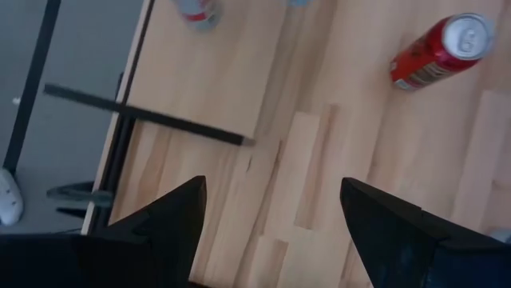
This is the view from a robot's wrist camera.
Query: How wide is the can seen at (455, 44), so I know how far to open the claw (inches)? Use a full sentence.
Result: The true width of the can seen at (455, 44) is 2.3 inches.
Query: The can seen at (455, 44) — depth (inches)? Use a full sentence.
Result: The range from the camera to the can seen at (455, 44) is 11.2 inches.
